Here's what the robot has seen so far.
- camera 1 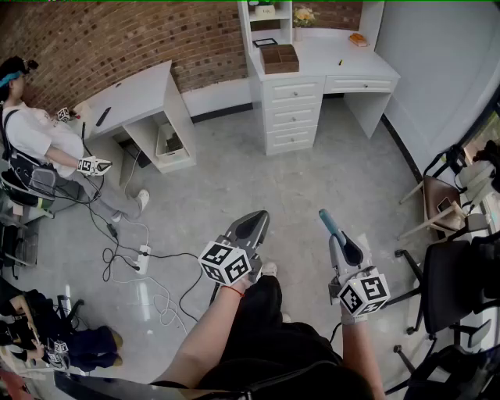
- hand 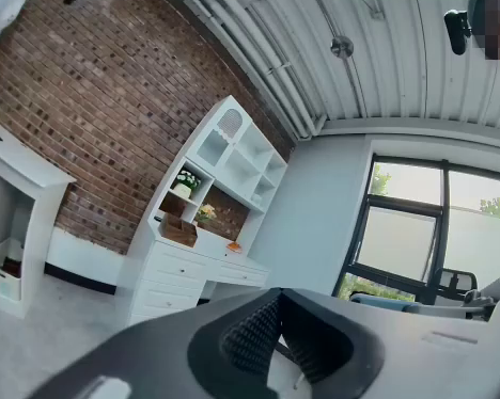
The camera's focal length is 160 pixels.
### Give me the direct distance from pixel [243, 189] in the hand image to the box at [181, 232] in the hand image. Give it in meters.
0.91 m

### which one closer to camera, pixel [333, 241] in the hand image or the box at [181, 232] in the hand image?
The box at [181, 232] in the hand image

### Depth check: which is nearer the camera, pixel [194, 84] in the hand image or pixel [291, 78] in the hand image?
Pixel [194, 84] in the hand image

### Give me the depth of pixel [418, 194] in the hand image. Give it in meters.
1.24 m

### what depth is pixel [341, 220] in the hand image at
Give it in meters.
1.46 m

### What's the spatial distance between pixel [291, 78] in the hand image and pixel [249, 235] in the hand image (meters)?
2.04 m

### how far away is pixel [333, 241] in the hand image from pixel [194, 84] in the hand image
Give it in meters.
2.02 m

